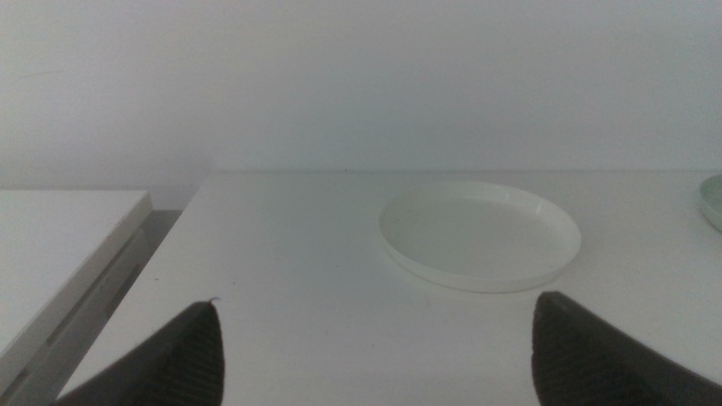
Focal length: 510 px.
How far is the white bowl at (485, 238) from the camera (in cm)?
45.6
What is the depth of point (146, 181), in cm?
65.3
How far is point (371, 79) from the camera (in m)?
0.589
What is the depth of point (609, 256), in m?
0.459
